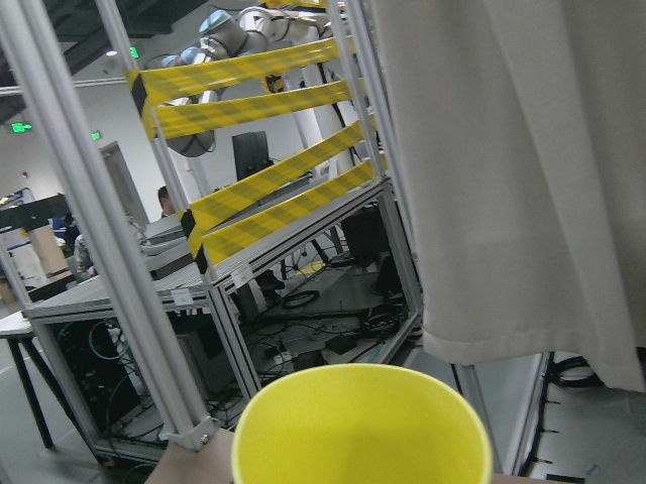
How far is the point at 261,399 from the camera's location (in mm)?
159

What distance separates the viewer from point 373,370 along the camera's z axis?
164 millimetres

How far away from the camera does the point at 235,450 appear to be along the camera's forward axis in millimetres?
154
